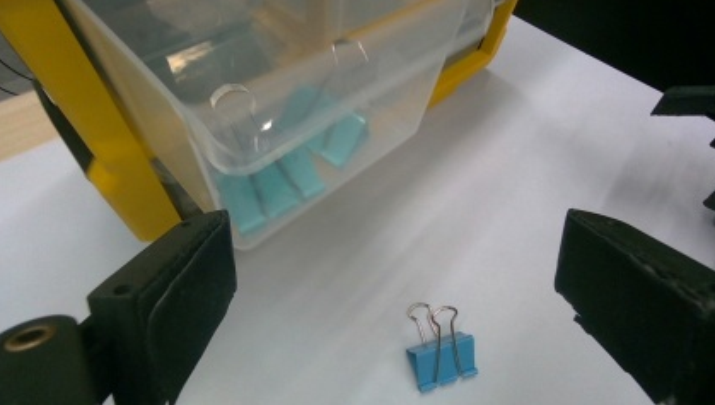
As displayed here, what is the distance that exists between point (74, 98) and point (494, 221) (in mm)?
293

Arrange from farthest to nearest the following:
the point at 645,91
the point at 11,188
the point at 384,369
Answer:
the point at 645,91 → the point at 11,188 → the point at 384,369

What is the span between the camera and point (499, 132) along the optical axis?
37.9 cm

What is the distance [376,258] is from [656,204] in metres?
0.278

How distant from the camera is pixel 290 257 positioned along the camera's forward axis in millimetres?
281

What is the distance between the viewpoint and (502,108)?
40.1 cm

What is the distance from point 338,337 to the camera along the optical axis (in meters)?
0.252

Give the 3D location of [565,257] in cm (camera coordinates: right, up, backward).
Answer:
(5.1, -1.3, -9.0)

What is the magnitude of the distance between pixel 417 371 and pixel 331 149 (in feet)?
0.520

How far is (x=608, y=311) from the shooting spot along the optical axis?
0.077 metres

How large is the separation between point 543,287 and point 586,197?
113 millimetres

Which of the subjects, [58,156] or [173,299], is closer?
[173,299]

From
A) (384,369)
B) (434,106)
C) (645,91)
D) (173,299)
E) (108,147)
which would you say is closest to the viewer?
(173,299)

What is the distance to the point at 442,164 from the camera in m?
0.347

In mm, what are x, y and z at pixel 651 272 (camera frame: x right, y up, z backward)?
(53, -13, -67)

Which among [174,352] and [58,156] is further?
[58,156]

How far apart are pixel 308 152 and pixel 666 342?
0.400 ft

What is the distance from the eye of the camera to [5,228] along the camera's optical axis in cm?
27.1

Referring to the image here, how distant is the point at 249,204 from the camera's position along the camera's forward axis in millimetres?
143

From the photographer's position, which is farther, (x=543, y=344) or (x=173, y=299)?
(x=543, y=344)

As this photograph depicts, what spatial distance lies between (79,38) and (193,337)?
12.0 cm

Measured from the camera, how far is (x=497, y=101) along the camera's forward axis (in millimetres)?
406

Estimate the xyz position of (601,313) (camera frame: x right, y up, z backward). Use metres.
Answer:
(0.053, -0.024, -0.079)
